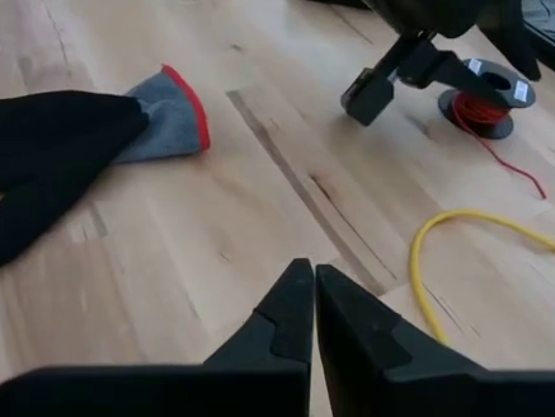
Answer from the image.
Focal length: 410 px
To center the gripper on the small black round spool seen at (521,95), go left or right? Right
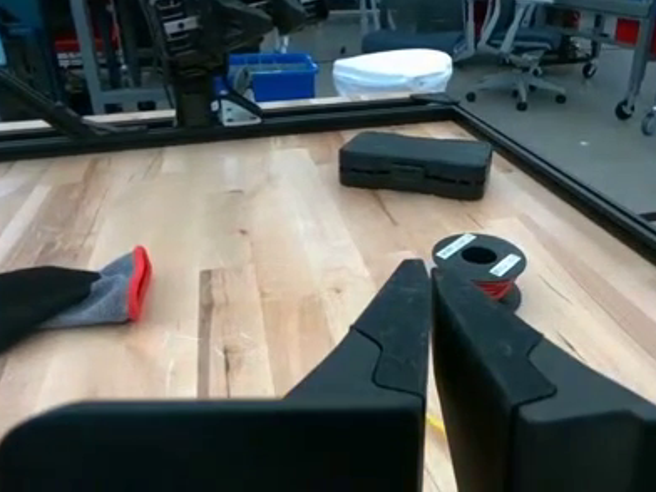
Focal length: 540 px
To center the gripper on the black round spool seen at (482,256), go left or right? Right
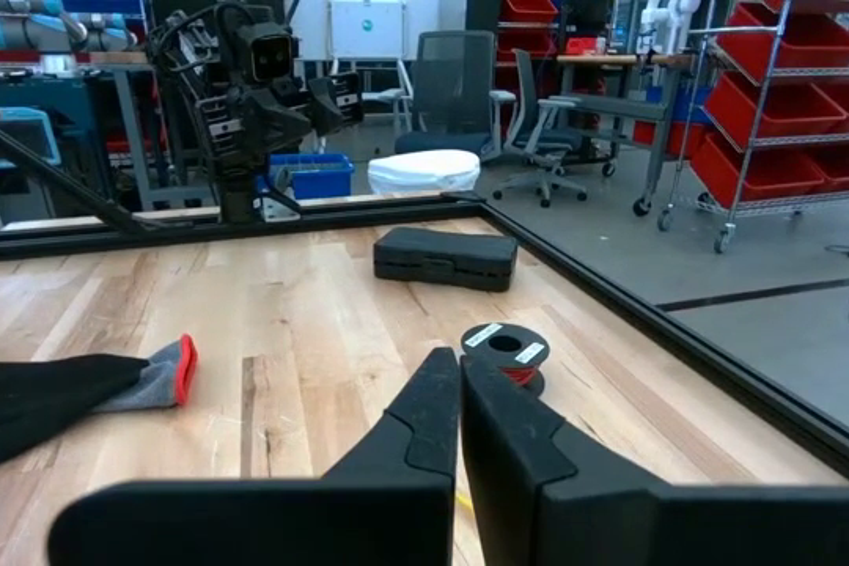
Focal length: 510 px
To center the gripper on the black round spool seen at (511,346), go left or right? Right
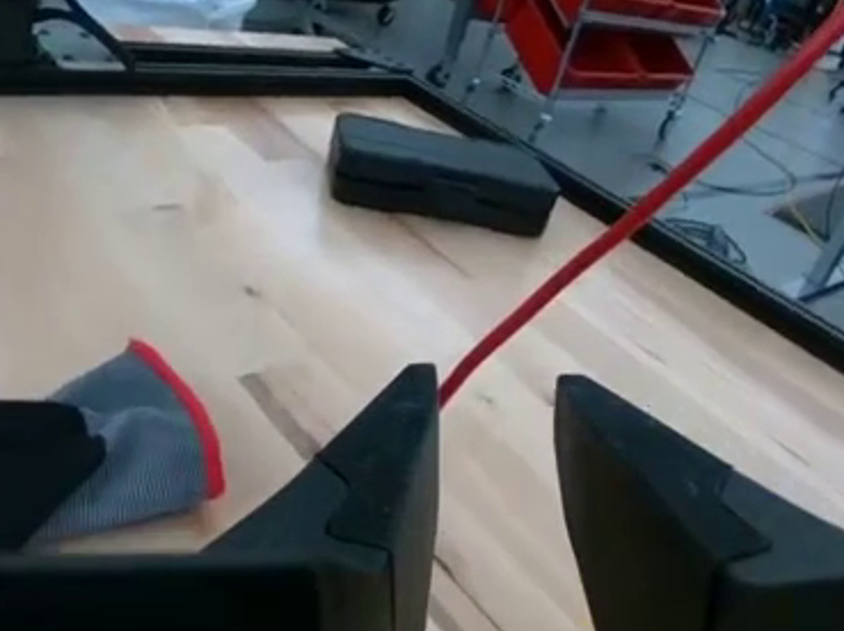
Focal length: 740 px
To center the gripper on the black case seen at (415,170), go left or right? Left
